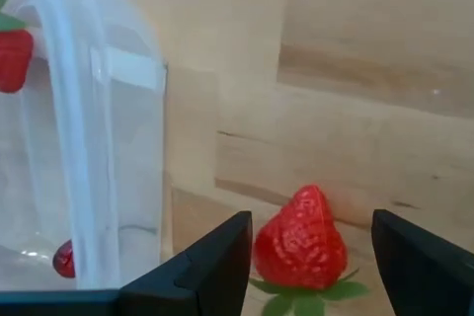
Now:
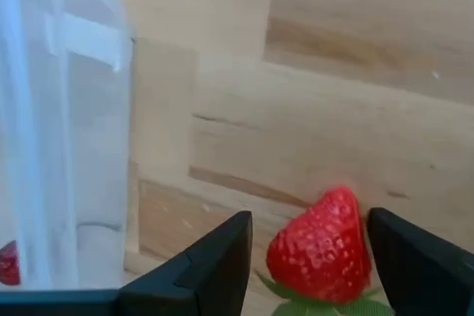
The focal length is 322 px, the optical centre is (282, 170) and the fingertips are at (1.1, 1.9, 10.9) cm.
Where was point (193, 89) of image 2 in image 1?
[216, 108]
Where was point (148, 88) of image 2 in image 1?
[180, 109]
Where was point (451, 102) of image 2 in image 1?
[452, 117]
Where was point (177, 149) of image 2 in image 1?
[204, 162]
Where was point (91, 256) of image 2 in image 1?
[131, 255]
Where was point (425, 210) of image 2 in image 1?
[430, 218]
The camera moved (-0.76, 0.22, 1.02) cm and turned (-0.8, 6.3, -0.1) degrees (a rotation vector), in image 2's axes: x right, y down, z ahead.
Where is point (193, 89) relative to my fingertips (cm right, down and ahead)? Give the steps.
Match in image 1: (216, 108)
Lens distortion: small, but the parallax is too slight for a reliable depth
Depth by eye ≈ 10.3 cm
Right of the camera = (x − centre x) × depth ÷ focal length = (193 − 282) × 10.3 ÷ 322 = -2.8 cm
Down from the camera = (y − centre y) × depth ÷ focal length = (89 − 170) × 10.3 ÷ 322 = -2.6 cm
Offset = (right, down, depth) − fingertips = (-2.8, -2.6, 10.3) − (1.1, 1.9, 10.9) = (-3.9, -4.5, -0.6) cm
Between the fingers? no
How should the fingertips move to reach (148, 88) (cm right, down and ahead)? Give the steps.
Match in image 1: (180, 109)
Lens distortion: small, but the parallax is too slight for a reliable depth
Depth by eye ≈ 10.5 cm
Right of the camera = (x − centre x) × depth ÷ focal length = (148 − 282) × 10.5 ÷ 322 = -4.4 cm
Down from the camera = (y − centre y) × depth ÷ focal length = (88 − 170) × 10.5 ÷ 322 = -2.7 cm
Offset = (right, down, depth) − fingertips = (-4.4, -2.7, 10.5) − (1.1, 1.9, 10.9) = (-5.5, -4.6, -0.4) cm
Between the fingers? no
